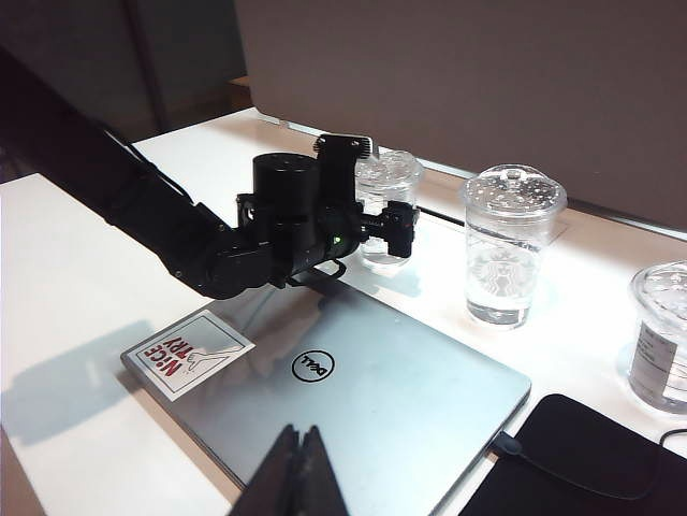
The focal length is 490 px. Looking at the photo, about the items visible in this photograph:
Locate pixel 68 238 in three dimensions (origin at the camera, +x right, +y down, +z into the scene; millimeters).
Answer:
(-421, -27, 734)

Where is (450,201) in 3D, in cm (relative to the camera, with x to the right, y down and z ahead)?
(15.8, -8.6, 76.5)

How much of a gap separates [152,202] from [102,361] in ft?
0.76

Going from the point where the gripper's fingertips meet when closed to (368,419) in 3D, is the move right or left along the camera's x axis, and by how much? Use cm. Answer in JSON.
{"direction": "right", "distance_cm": 2.5}

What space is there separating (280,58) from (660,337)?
88.0 centimetres

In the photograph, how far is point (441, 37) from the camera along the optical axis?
28.67 inches

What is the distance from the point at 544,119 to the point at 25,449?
702 millimetres

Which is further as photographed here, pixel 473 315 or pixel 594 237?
pixel 594 237

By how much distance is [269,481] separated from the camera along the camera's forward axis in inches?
3.21

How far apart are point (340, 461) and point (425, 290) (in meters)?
0.25

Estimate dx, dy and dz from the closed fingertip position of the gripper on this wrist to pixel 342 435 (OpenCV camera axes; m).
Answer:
(0.004, 0.105, 0.293)

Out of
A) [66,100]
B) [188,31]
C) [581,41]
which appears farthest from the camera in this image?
[188,31]

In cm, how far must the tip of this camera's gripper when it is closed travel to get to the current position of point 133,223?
31.1

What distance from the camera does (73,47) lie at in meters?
2.38

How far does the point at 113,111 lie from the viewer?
2.61 metres

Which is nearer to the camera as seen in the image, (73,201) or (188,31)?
(73,201)

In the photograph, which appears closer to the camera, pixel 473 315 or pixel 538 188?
pixel 538 188

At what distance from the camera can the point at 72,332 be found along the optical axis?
0.55m

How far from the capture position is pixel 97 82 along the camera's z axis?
2.50m

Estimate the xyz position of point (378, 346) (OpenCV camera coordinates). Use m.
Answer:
(0.028, 0.087, 0.471)

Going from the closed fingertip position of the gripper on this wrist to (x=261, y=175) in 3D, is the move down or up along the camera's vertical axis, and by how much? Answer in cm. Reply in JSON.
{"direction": "up", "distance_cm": 10.7}

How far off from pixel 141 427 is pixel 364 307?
0.782 ft

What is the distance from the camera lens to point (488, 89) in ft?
2.35

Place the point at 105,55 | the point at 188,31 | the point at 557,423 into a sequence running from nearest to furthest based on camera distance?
the point at 557,423 < the point at 105,55 < the point at 188,31

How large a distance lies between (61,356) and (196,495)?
0.25m

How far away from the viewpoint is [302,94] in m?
1.02

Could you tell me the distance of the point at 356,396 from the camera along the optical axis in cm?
42.1
